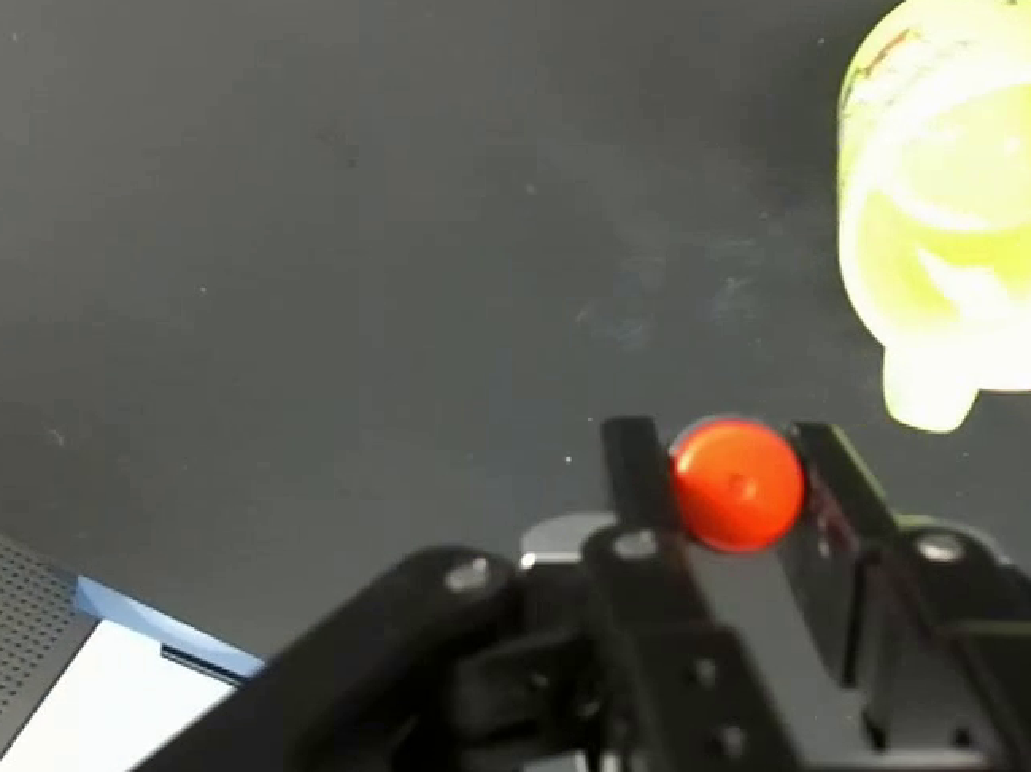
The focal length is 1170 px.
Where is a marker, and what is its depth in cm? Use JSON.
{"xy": [737, 490], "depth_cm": 15.3}
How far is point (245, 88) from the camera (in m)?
0.42
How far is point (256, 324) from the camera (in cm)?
47.7
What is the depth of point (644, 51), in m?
0.38
